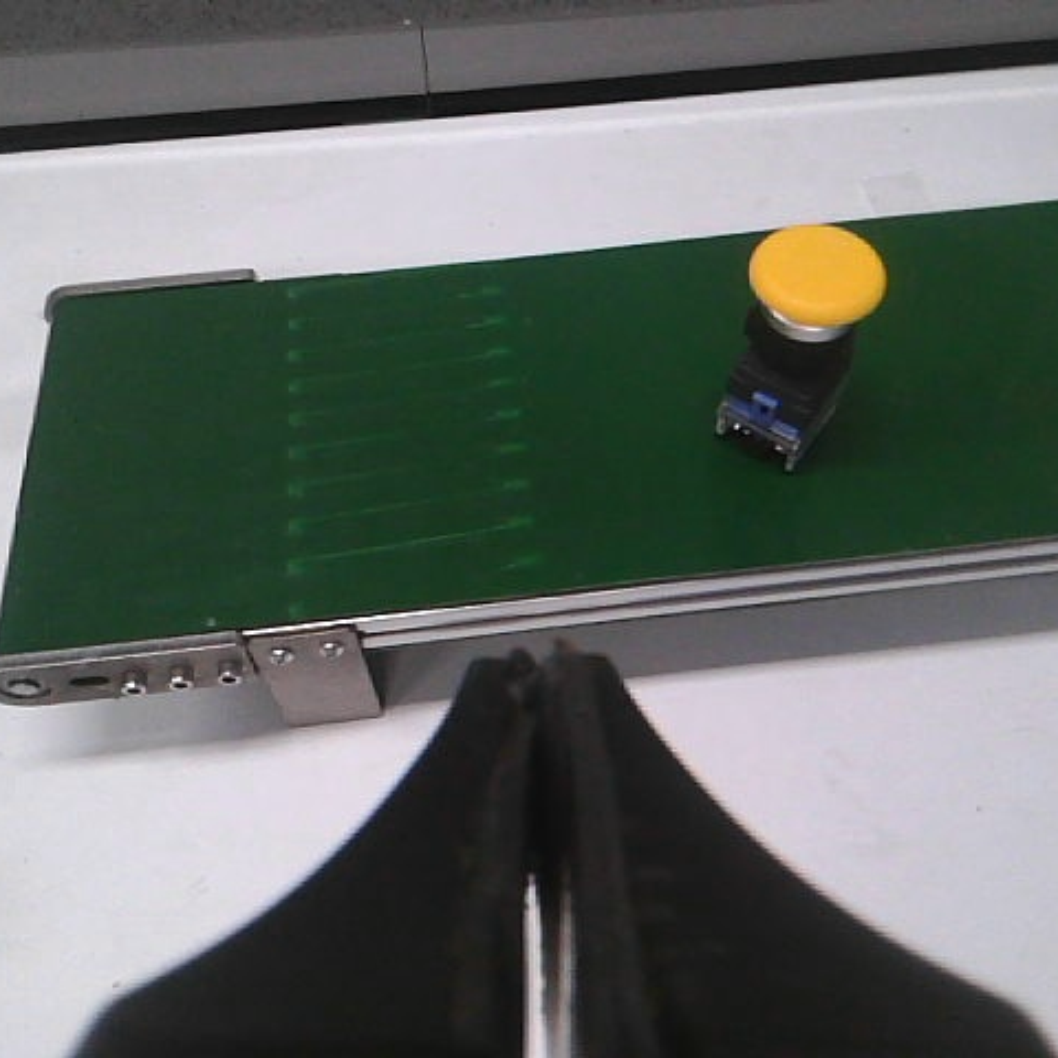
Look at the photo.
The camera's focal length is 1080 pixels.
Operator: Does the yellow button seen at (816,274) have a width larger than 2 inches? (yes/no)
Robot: No
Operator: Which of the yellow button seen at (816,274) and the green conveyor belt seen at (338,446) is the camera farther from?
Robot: The green conveyor belt is farther.
